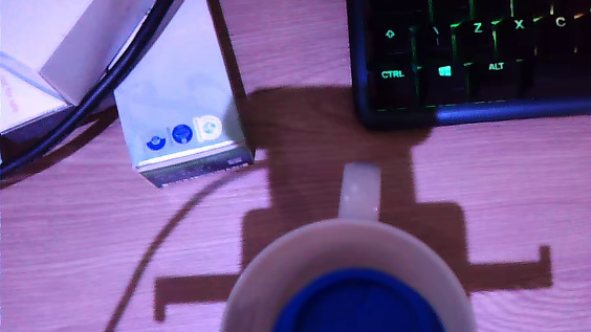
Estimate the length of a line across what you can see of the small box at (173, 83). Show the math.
Physical size ≈ 5.1 cm
Edges: (116, 99), (229, 69)
Size in pixels = √((229 − 116)² + (99 − 69)²) = 117 px
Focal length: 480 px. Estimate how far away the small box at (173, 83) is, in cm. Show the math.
Distance from the camera = focal length × physical size ÷ size in pixels = 480 × 5.1 ÷ 117 = 20.9 cm
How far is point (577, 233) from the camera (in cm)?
23.5
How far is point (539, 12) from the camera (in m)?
0.220
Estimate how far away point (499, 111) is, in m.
0.230
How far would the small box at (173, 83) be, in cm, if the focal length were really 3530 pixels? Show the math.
Distance from the camera = focal length × physical size ÷ size in pixels = 3530 × 5.1 ÷ 117 = 153.9 cm
